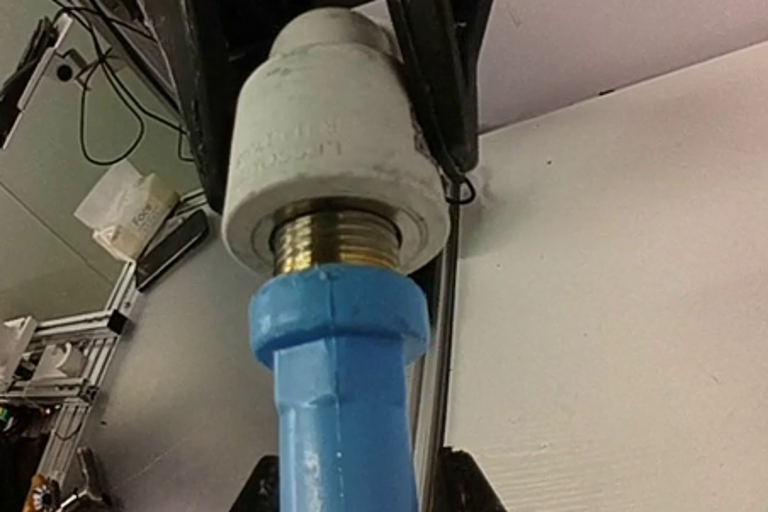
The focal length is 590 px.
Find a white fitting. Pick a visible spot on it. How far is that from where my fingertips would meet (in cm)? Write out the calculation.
Where the fingertips would meet: pixel (375, 479), depth ≈ 9.4 cm
White fitting: pixel (328, 130), depth ≈ 8.6 cm
Forward = object depth - fingertip depth = 8.6 - 9.4 = -0.8 cm
Right of the fingertips ≈ -0.7 cm
Down from the fingertips ≈ -5.9 cm
Straight-line distance = √(forward² + right² + down²) = √((-0.8)² + (-0.7)² + (-5.9)²) = 6.0 cm
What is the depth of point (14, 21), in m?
1.165
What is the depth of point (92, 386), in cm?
72.0
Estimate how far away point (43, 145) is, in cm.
143.6
